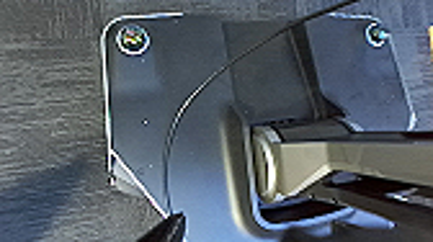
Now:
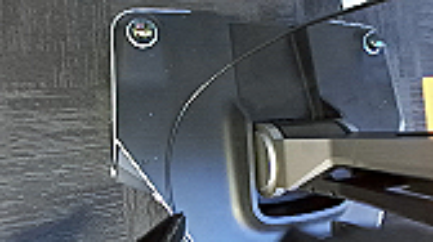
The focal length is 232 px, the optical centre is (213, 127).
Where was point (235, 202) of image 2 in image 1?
[235, 207]
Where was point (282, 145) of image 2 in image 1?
[279, 150]
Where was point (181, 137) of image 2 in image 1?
[177, 143]
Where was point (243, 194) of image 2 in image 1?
[243, 200]
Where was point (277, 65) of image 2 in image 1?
[275, 64]
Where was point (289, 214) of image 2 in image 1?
[292, 220]
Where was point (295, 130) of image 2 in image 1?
[293, 132]
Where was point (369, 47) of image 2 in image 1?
[373, 39]
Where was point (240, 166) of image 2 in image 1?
[239, 171]
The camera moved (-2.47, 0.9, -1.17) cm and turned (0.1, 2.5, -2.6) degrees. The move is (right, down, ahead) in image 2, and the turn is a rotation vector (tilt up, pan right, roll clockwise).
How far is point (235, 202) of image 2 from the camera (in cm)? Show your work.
Match in image 1: (235, 207)
Lens distortion: small
Without the rotation = (235, 207) rotated by (-0.1, -2.5, 2.6) degrees = (221, 208)
Disparity in x = 221 - 235 = -14 px
Pixels from centre = 221 - 213 = 8 px
Depth = (focal length * move right - pixels from centre * move ahead) / disparity = (232 * (-2.47) - 8 * (-1.17)) / (-14) = (-573.04 - (-9.36)) / (-14) = -563.68 / (-14) = 40.3 cm
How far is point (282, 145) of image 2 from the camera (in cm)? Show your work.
Match in image 1: (279, 150)
Lens distortion: small
Without the rotation = (279, 150) rotated by (-0.1, -2.5, 2.6) degrees = (267, 153)
Disparity in x = 267 - 282 = -15 px
Pixels from centre = 267 - 213 = 54 px
Depth = (focal length * move right - pixels from centre * move ahead) / disparity = (232 * (-2.47) - 54 * (-1.17)) / (-15) = (-573.04 - (-63.18)) / (-15) = -509.86 / (-15) = 34.0 cm
